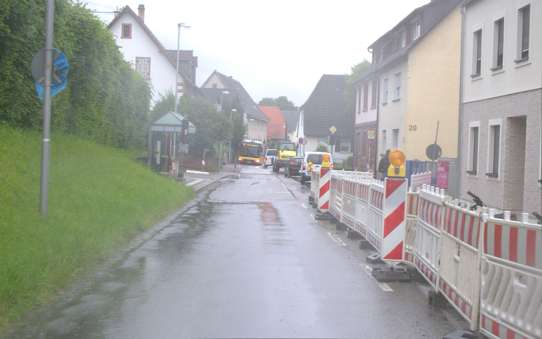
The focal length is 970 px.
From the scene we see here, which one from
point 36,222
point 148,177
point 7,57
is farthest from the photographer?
point 148,177

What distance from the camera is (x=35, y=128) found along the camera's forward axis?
25992mm

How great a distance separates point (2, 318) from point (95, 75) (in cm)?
2436

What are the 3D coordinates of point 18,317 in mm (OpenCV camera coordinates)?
(-2285, 1369, 8815)

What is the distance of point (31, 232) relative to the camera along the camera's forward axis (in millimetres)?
12431

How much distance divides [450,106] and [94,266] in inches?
1426

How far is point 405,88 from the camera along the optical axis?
51.1m

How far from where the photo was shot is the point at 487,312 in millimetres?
7853

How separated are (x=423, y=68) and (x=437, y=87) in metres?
1.16

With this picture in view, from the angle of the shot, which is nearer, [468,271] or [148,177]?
[468,271]

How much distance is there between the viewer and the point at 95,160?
86.0ft

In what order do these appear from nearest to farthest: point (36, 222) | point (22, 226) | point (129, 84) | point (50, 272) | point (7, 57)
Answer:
point (50, 272) < point (22, 226) < point (36, 222) < point (7, 57) < point (129, 84)

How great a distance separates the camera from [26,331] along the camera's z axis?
9.02 m

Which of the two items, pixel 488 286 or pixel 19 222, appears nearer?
pixel 488 286

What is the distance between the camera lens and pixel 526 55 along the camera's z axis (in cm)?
2417

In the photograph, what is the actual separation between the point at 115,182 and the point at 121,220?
7095 mm

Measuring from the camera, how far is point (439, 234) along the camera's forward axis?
12.1 meters

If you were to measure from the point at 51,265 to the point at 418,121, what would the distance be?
122ft

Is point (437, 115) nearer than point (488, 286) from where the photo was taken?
No

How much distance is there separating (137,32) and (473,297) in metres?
65.2

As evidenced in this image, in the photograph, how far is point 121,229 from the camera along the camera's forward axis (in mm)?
16250

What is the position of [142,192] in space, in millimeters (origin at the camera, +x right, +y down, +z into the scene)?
(-3335, 685, 25424)

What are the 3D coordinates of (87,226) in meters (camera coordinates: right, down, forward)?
(-2.87, 0.94, 15.28)
